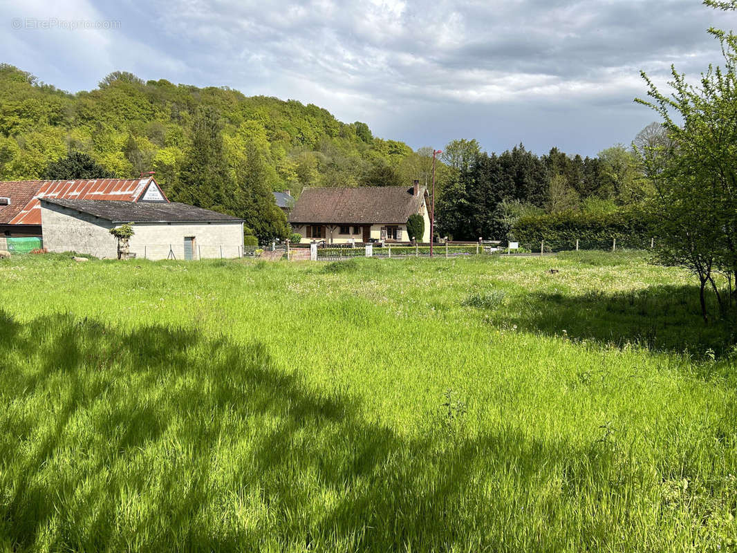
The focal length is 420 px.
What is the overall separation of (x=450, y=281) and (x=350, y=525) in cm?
1379

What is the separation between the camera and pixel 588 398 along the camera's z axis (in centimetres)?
450

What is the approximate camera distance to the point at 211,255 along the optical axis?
35344 mm

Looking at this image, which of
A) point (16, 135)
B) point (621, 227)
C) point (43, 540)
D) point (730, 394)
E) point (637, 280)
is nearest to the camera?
point (43, 540)

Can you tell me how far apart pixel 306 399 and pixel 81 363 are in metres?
2.99

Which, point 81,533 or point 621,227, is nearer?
point 81,533

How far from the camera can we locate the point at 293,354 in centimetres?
613

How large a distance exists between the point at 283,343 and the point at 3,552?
15.3 feet

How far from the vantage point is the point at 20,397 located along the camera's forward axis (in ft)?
13.4

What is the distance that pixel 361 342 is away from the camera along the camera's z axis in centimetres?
698

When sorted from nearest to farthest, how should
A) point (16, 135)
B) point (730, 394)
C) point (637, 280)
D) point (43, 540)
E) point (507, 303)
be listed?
point (43, 540) → point (730, 394) → point (507, 303) → point (637, 280) → point (16, 135)

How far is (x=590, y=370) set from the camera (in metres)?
5.46

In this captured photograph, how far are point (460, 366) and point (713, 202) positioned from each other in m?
5.30

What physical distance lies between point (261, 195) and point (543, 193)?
35619 mm

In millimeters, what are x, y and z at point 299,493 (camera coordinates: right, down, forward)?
(-436, 1364, 2619)

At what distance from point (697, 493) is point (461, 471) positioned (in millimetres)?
1606

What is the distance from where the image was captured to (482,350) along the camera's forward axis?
21.3 feet

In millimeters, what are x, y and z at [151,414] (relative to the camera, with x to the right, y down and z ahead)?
(-1957, 1245, 3771)

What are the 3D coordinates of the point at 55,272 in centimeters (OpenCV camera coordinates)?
(-1245, -15, 1662)

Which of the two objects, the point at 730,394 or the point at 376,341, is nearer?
the point at 730,394

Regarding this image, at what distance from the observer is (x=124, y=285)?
1330 cm

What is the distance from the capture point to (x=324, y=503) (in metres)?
2.55

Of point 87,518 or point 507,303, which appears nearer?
point 87,518
